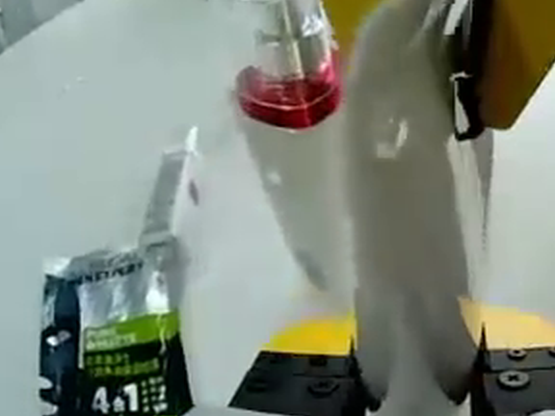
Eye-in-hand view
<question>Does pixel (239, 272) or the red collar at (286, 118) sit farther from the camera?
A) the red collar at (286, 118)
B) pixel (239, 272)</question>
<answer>B</answer>
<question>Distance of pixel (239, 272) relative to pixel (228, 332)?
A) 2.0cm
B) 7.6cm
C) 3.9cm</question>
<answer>C</answer>
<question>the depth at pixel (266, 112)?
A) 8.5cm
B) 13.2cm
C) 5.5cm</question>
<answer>B</answer>
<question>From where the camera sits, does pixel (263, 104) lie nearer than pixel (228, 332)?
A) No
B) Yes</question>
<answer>B</answer>
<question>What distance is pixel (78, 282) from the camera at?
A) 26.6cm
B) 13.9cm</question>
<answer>A</answer>
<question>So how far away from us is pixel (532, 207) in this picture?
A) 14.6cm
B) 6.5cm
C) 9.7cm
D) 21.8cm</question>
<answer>D</answer>
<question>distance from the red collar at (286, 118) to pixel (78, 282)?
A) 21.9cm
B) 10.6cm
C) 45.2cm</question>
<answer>A</answer>
